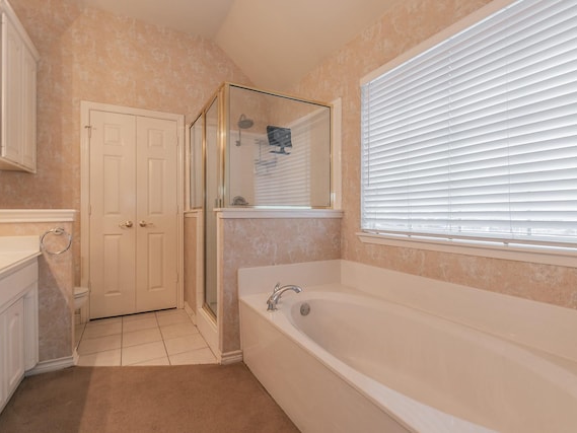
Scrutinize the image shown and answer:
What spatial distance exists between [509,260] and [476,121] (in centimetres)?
69

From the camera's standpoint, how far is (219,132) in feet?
7.31

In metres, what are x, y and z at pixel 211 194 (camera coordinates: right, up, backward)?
(-0.61, 0.18, -2.43)

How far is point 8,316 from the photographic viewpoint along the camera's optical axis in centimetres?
157

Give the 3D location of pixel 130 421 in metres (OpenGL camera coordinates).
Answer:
(-0.78, -1.02, -1.52)

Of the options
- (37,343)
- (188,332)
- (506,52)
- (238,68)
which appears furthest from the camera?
(238,68)

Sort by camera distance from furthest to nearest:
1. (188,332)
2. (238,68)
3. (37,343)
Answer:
(238,68)
(188,332)
(37,343)

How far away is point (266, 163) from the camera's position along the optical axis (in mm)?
2322

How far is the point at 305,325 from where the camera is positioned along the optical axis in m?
1.95

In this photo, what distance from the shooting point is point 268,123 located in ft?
7.71

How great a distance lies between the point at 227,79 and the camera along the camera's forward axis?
3508 millimetres

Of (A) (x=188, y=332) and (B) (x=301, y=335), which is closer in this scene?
(B) (x=301, y=335)

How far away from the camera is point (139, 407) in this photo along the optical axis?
5.33ft

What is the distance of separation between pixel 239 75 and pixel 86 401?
10.9 ft

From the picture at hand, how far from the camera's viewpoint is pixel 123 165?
303 centimetres

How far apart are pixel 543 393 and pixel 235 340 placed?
163cm

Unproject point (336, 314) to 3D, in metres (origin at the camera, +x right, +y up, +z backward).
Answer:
(0.31, -0.64, -1.99)

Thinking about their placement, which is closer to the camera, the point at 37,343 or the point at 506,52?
the point at 506,52

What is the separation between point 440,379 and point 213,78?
3.45m

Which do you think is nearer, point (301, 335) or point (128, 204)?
point (301, 335)

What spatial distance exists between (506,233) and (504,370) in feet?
1.93

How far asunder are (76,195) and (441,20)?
10.4ft

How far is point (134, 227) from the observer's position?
3.08 meters
